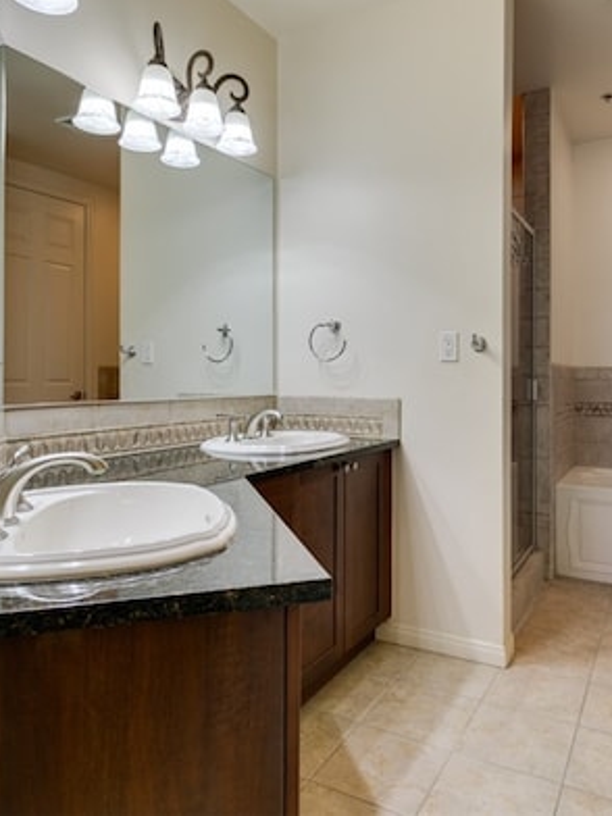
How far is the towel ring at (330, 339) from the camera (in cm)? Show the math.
Endpoints: (327, 320), (327, 364)
Real size ≈ 19.1 cm
Size in the image = 364 − 320 = 44 px
Focal length ≈ 570 px
Distance from the camera = focal length × real size ÷ size in the image = 570 × 19.1 ÷ 44 = 247.4 cm
